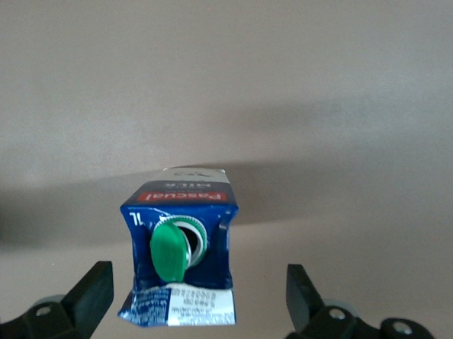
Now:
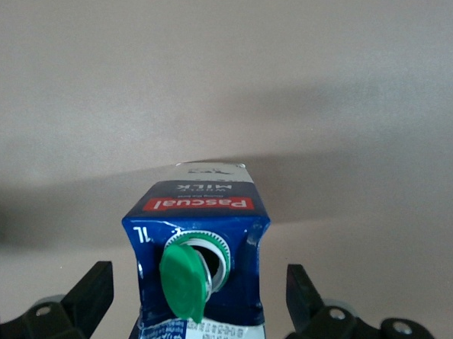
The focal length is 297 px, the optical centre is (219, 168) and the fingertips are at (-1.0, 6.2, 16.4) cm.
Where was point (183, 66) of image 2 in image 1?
[171, 82]
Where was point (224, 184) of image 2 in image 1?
[204, 183]
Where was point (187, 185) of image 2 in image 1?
[173, 184]
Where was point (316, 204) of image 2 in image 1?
[289, 206]
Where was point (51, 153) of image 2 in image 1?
[48, 157]
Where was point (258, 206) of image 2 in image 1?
[230, 198]
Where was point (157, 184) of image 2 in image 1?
[147, 183]
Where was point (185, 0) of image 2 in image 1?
[175, 23]
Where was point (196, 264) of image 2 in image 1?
[179, 237]
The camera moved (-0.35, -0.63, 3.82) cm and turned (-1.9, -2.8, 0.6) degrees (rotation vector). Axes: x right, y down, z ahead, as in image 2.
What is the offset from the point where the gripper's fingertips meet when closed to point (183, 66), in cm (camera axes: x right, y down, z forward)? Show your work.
In image 1: (171, 82)
Lens distortion: small
With the camera's turn undone = (171, 82) rotated by (1.9, 2.8, -0.6) degrees = (184, 72)
Disparity in y = 72 - 66 = 6 px, too small to triangulate
Depth by eye ~ 30.8 cm
Right of the camera = (x - centre x) * depth / focal length = (183 - 219) * 30.8 / 297 = -3.7 cm
Down from the camera = (y - centre y) * depth / focal length = (66 - 168) * 30.8 / 297 = -10.6 cm
Offset = (right, down, depth) - fingertips = (-3.7, -10.6, 30.8) - (-1.0, 6.2, 16.4) = (-2.7, -16.8, 14.4) cm
Would closing now pinch that exact spot? no
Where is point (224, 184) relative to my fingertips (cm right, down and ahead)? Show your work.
In image 1: (204, 183)
Lens distortion: small
With the camera's turn undone = (204, 183) rotated by (1.9, 2.8, -0.6) degrees = (219, 173)
Disparity in y = 173 - 184 = -11 px
Pixels from centre = 173 - 168 = 5 px
Depth = (focal length * move down - pixels from centre * move ahead) / disparity = (297 * (-0.63) - 5 * 3.82) / (-11) = (-187.11 - 19.1) / (-11) = -206.21 / (-11) = 18.7 cm
Right of the camera = (x - centre x) * depth / focal length = (224 - 219) * 18.7 / 297 = 0.3 cm
Down from the camera = (y - centre y) * depth / focal length = (184 - 168) * 18.7 / 297 = 1.0 cm
Offset = (right, down, depth) - fingertips = (0.3, 1.0, 18.7) - (-1.0, 6.2, 16.4) = (1.3, -5.2, 2.3) cm
Would closing now pinch that exact spot? no
